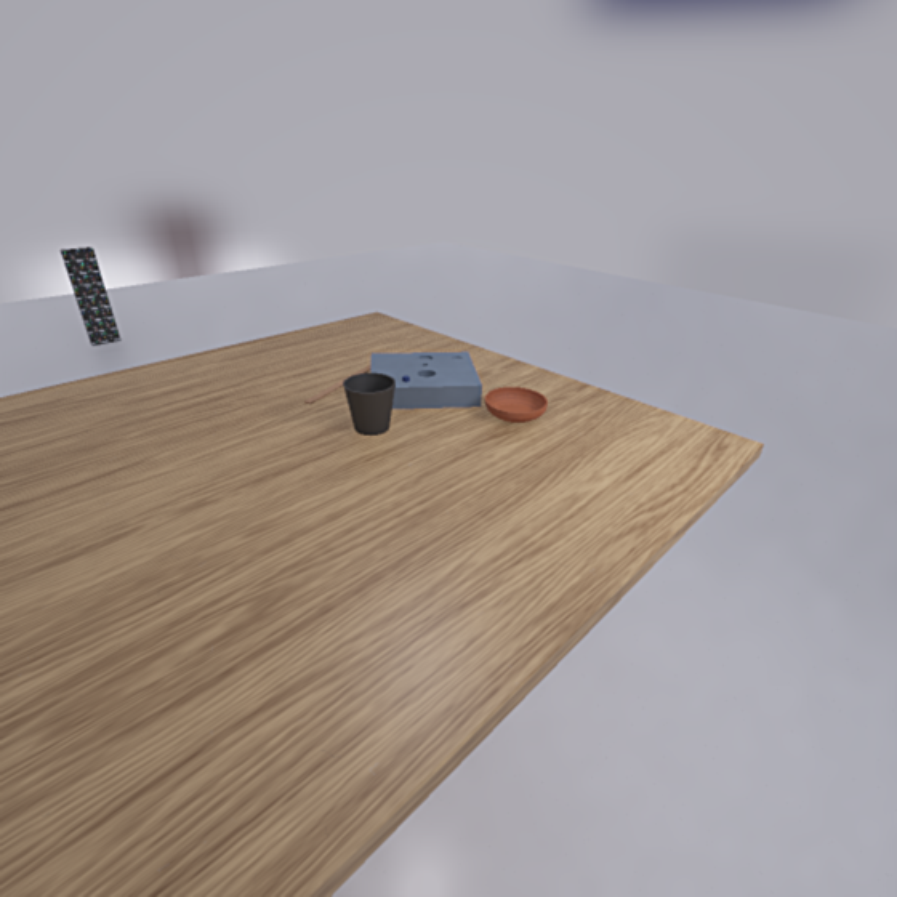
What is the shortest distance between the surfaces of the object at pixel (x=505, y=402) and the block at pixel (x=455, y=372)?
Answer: 1.1 cm
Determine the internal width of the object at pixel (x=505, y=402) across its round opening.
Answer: 10.7 cm
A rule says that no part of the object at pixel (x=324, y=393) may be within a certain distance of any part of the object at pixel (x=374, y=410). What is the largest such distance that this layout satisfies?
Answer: 12.1 cm
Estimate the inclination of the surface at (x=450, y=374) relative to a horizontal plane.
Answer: 0°
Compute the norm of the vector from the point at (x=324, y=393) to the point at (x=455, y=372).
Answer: 25.9 cm
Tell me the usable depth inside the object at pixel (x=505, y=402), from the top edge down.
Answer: 2.7 cm
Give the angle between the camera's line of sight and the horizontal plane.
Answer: 30°
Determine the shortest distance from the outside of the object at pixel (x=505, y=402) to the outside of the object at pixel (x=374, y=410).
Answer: 16.8 cm
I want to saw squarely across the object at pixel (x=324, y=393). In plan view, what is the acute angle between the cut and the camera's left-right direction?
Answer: 26°
